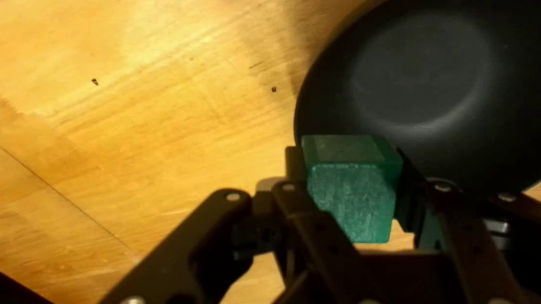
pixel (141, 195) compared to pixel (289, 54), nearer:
Pixel (289, 54)
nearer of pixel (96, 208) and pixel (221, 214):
Pixel (221, 214)
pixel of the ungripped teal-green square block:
Not found
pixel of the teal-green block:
(350, 204)
